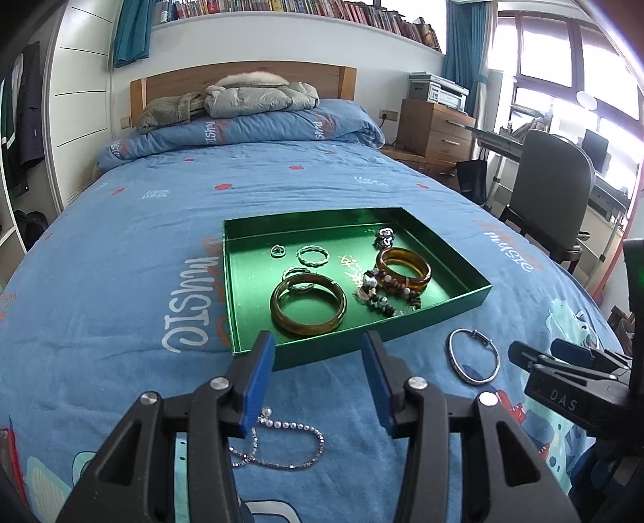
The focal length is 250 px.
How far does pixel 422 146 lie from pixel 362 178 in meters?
1.242

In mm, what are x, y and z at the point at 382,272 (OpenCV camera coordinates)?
(75, 2, 281)

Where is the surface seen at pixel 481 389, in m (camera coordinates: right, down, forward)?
(0.156, 0.114, 0.180)

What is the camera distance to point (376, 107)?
1.579 m

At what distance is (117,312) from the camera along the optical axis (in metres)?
0.213

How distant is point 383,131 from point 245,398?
2.096 m

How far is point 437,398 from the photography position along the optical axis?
0.214 feet

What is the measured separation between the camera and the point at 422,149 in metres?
1.523

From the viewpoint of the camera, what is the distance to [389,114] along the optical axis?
5.358 ft

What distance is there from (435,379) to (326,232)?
0.848ft

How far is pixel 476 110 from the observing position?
4.595 feet

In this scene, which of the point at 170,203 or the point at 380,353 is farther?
the point at 170,203

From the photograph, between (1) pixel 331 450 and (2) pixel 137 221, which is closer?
(1) pixel 331 450

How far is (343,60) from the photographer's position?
1281 mm

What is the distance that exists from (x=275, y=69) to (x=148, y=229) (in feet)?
4.891

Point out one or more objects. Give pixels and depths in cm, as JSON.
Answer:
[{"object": "shiny green tray", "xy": [251, 311], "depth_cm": 24.0}]

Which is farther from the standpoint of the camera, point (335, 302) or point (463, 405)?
point (335, 302)

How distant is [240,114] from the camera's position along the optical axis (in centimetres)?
97.2
